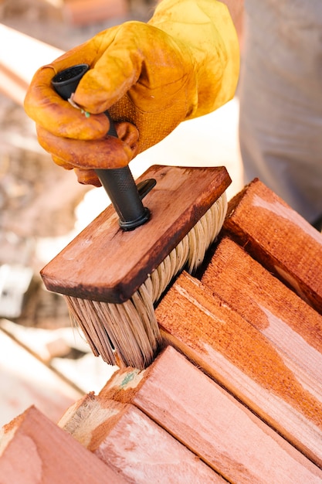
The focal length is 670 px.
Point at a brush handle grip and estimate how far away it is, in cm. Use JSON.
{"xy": [109, 177], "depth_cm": 50.2}
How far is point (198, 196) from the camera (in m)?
0.514
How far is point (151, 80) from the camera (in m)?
0.532
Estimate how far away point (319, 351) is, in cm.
53.7
